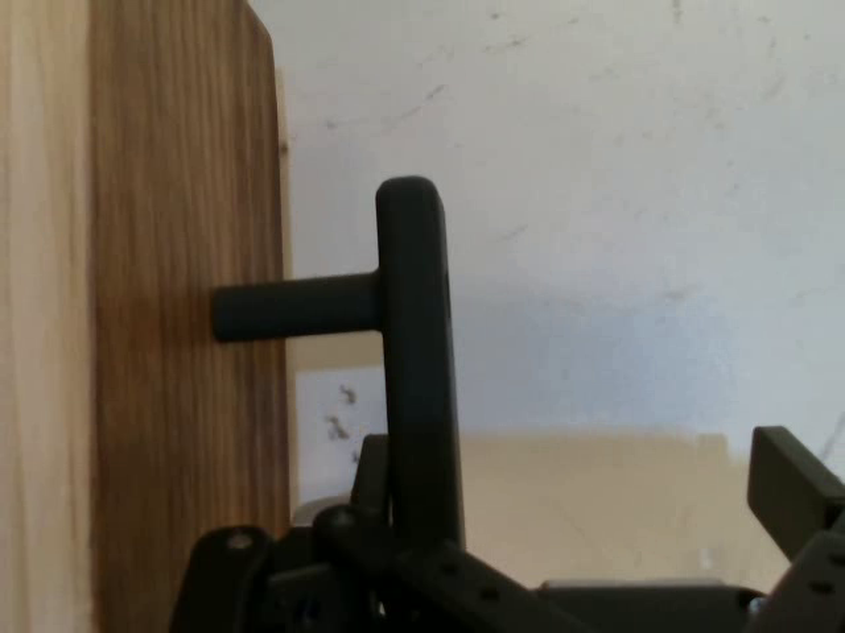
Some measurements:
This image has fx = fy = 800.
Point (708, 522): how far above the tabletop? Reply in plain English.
It's 0 cm up.
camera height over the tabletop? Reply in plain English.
It's 25 cm up.
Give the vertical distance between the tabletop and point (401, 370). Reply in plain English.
Its height is 8 cm.
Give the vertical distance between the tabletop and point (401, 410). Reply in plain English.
It's 8 cm up.
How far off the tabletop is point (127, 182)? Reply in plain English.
It's 10 cm up.
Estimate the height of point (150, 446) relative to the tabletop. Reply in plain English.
It's 9 cm up.
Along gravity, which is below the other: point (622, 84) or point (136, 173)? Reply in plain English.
Point (622, 84) is lower.
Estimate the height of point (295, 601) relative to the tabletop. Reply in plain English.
Its height is 13 cm.
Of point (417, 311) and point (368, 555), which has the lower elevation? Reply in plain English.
It's point (417, 311).
